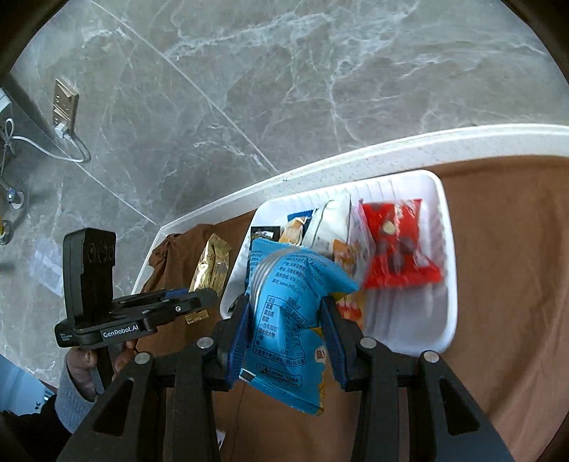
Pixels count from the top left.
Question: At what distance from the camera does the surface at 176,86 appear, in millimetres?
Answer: 194 millimetres.

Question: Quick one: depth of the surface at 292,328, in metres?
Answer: 0.099 metres.

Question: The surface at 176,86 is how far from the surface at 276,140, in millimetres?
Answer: 153 millimetres.

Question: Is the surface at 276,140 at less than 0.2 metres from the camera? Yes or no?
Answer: No.

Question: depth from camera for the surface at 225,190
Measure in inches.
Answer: 14.6 inches.

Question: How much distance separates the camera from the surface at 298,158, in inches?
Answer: 10.9 inches.

